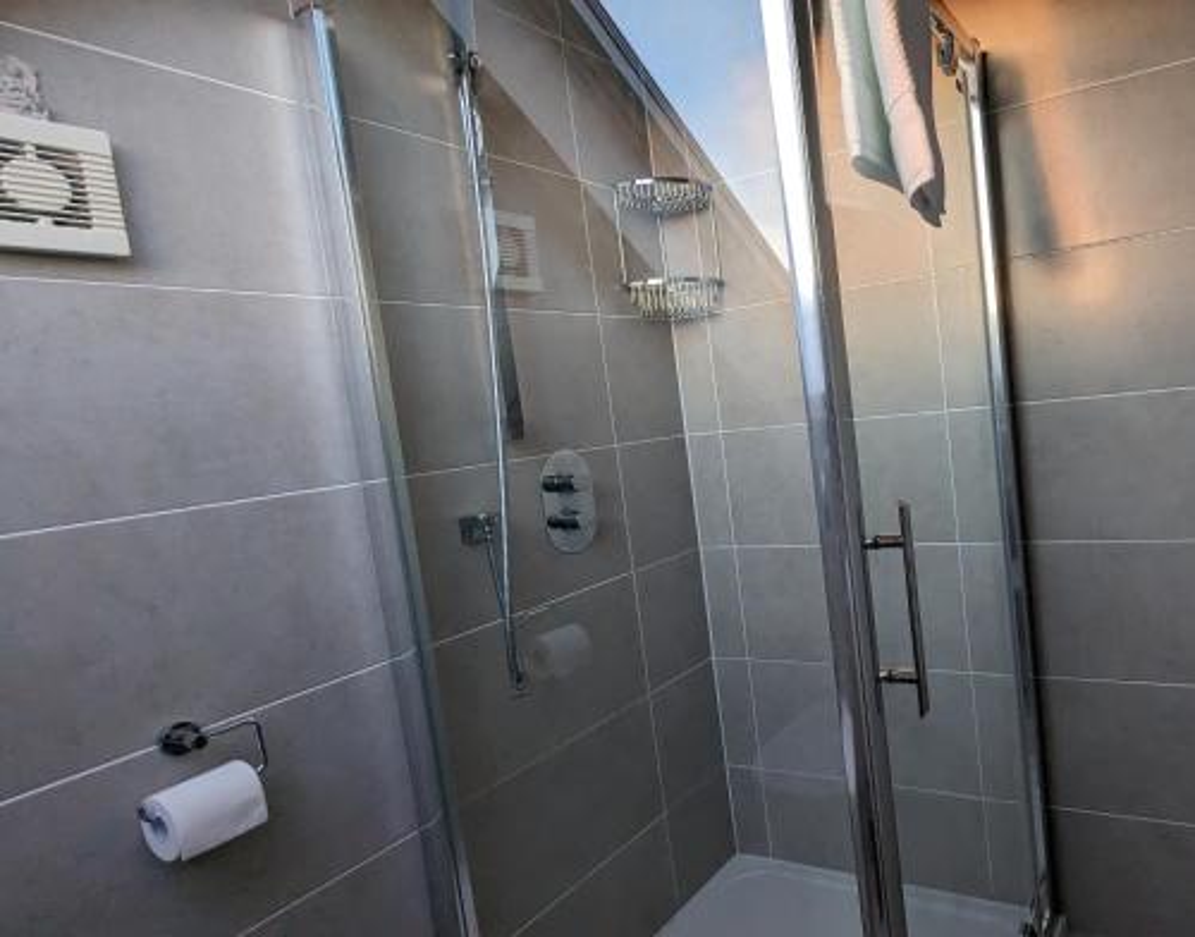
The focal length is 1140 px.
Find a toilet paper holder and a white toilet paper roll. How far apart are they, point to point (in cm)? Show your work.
Toilet paper holder: pixel (201, 737), depth ≈ 107.8 cm
White toilet paper roll: pixel (204, 811), depth ≈ 102.9 cm
Offset across the image ≈ 5.8 cm
Depth offset = 107.8 - 102.9 = 4.9 cm
Straight-line distance = √(offset across the image² + depth offset²) = √(5.8² + 4.9²) = 7.6 cm
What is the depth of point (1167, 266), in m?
1.40
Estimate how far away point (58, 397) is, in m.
1.01
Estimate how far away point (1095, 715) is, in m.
1.52
